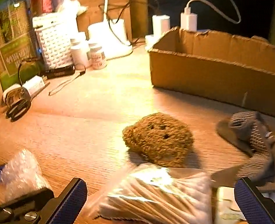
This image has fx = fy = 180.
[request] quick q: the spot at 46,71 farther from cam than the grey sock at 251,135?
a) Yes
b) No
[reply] a
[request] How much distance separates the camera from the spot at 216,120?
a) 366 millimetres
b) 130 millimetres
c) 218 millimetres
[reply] c
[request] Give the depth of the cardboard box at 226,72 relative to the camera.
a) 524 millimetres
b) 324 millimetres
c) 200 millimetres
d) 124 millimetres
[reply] c
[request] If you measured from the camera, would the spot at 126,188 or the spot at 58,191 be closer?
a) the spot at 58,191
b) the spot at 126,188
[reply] b
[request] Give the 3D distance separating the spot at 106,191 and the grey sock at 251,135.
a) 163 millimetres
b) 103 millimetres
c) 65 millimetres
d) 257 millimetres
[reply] a
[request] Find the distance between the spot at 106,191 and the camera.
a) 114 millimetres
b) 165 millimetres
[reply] b
